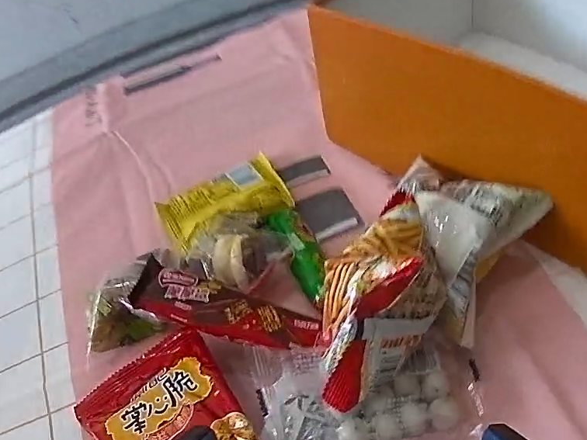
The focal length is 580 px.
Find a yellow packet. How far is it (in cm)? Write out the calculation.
Pixel: (253, 187)
Edge pixels: (167, 232), (281, 178)
Span in pixels = √((281 − 167)² + (232 − 178)²) = 126 px
Physical span ≈ 8.6 cm
Depth = focal length × physical span ÷ span in pixels = 580 × 8.6 ÷ 126 = 39.6 cm
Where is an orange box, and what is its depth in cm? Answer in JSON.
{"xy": [491, 29], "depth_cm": 49.4}
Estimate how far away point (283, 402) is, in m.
0.275
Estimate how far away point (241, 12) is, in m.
1.440
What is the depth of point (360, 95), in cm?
36.6
